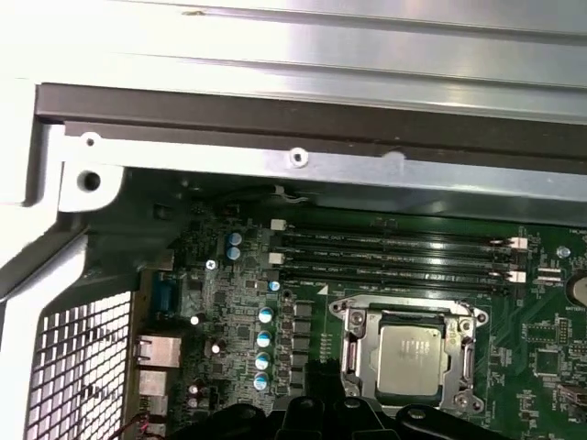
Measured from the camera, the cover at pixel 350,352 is 22.8 centimeters away.
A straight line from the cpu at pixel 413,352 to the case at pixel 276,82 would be 20.6 centimeters long.
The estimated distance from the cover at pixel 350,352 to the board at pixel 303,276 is 5.6 centimeters.
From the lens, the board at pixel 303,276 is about 23.3 centimeters away.
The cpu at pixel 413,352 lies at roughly 22.4 centimeters from the camera.
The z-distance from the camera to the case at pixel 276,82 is 26.4 centimeters.
